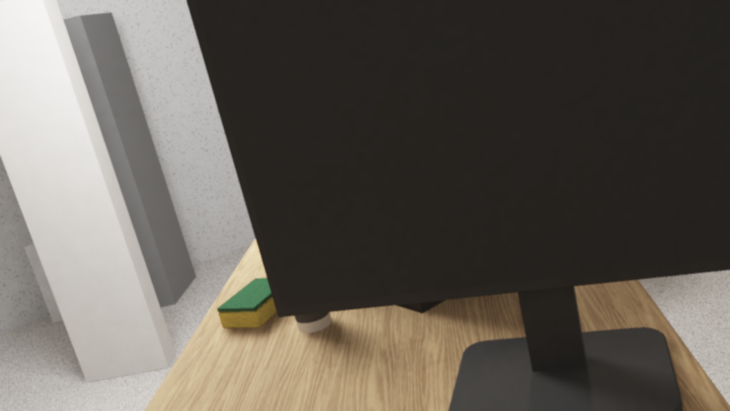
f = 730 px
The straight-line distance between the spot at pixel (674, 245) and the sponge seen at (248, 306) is 61.4 centimetres.
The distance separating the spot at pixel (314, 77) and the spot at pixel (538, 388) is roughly 38.4 centimetres.
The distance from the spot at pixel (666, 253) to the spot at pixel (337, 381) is 40.0 centimetres.
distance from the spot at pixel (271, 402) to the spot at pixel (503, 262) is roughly 32.8 centimetres
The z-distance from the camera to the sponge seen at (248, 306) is 107.5 centimetres.
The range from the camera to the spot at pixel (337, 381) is 86.9 centimetres.
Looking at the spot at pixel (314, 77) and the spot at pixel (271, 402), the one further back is the spot at pixel (271, 402).
